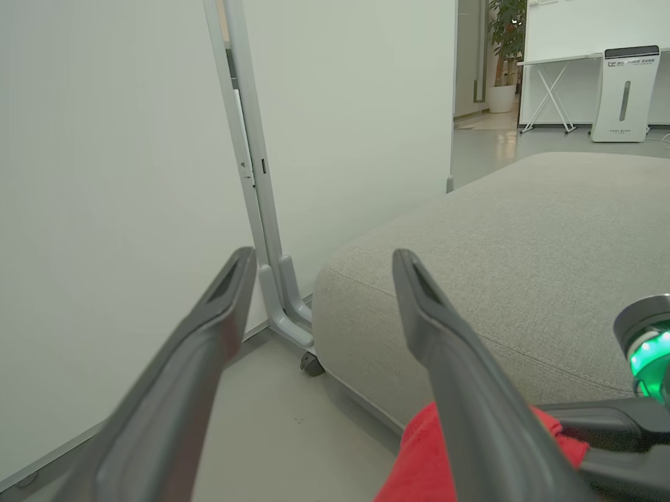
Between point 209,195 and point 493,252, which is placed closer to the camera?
point 493,252

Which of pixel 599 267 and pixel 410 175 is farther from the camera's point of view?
pixel 410 175

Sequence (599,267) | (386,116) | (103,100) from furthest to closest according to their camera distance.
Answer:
(386,116), (103,100), (599,267)

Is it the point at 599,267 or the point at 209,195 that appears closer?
the point at 599,267

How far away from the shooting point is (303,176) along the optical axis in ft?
2.94

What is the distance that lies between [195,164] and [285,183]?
0.24 meters

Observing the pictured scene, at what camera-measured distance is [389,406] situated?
56.6 centimetres

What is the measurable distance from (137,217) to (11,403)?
0.38 meters

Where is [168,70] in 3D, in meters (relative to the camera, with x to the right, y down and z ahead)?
(-0.311, -0.338, 0.605)

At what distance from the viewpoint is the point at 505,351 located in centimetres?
41.4

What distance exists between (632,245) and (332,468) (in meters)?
0.61

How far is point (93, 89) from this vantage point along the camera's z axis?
0.53 meters

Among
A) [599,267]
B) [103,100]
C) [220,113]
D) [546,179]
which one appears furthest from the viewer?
[546,179]

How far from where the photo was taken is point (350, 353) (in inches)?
23.66

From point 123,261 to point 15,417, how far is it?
0.32 m

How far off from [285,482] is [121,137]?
2.239 feet

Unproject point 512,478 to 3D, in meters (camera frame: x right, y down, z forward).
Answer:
(0.028, 0.036, 0.056)

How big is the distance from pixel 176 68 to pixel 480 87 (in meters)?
4.61

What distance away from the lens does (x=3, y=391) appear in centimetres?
52.4

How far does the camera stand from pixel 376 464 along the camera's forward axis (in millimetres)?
627

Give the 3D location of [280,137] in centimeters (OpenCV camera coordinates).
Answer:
(-13.1, -27.7, 81.6)

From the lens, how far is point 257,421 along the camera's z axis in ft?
2.37

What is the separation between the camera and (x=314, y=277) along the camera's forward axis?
3.325 ft
